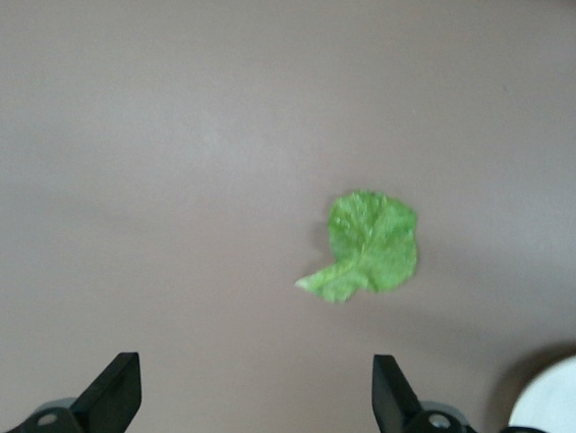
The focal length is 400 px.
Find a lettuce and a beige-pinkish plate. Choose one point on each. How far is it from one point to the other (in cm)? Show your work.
Lettuce: at (369, 245), depth ≈ 49.4 cm
Beige-pinkish plate: at (567, 406), depth ≈ 47.2 cm
Difference in the image plane ≈ 30.4 cm
Depth difference = 49.4 - 47.2 = 2.2 cm
Straight-line distance = √(difference in the image plane² + depth difference²) = √(30.4² + 2.2²) = 30.5 cm
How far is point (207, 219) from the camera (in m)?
0.528
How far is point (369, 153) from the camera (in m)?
0.491
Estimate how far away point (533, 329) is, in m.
0.479
